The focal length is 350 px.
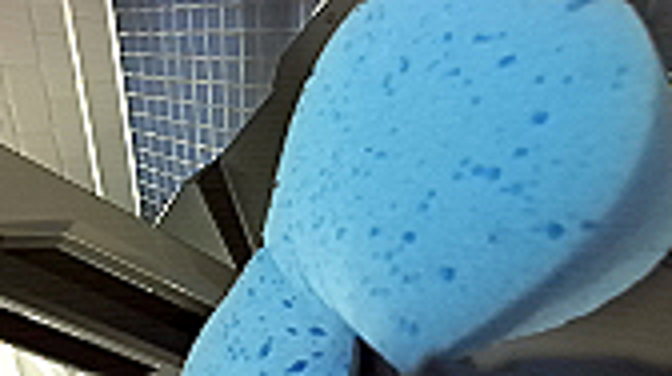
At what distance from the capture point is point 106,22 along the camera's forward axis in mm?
966

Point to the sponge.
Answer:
(470,182)

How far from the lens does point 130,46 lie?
37.59 inches

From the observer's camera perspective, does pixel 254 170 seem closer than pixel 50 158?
Yes

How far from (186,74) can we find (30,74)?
37.9 centimetres

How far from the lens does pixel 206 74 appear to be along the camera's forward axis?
815 mm

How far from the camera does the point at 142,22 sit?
2.943 ft

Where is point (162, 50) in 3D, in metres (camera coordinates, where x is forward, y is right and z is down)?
(0.882, -0.417, -0.358)

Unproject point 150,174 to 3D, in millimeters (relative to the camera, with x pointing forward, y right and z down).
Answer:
(1066, -540, -52)

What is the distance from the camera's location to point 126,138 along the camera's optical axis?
1.072 m

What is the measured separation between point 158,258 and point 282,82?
215mm

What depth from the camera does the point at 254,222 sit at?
44.9 centimetres

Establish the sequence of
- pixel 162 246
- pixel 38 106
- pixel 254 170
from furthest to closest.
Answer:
1. pixel 38 106
2. pixel 254 170
3. pixel 162 246

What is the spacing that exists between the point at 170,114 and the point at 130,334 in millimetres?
828

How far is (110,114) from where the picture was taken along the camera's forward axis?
1.021 m

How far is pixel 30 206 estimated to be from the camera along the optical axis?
8.13 inches

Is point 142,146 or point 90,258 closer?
point 90,258

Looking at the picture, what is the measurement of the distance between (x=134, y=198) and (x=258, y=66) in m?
0.694
